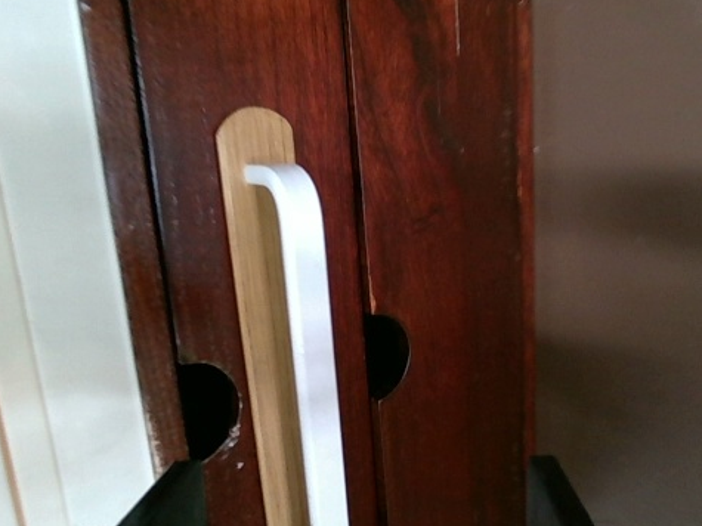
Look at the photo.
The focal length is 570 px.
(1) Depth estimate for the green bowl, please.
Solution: Green bowl not found
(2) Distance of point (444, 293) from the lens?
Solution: 10.7 in
